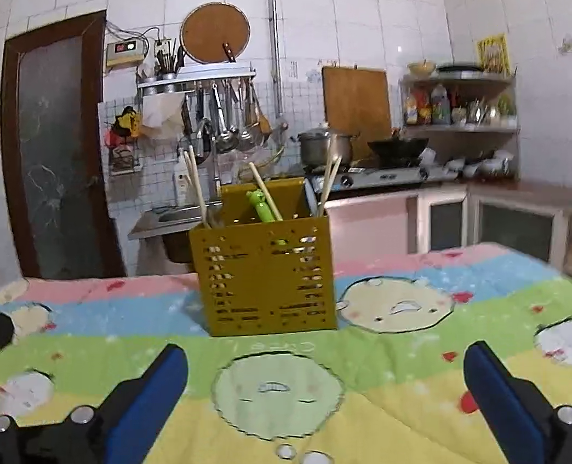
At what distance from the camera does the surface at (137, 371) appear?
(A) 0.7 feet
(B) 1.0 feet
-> B
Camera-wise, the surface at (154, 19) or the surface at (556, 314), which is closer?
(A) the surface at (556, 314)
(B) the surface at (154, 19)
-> A
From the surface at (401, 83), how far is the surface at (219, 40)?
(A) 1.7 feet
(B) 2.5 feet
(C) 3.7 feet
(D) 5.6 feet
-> C
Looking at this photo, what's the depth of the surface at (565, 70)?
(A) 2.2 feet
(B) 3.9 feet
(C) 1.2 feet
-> B
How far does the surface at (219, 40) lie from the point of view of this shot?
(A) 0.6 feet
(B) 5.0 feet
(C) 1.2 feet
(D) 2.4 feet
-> B
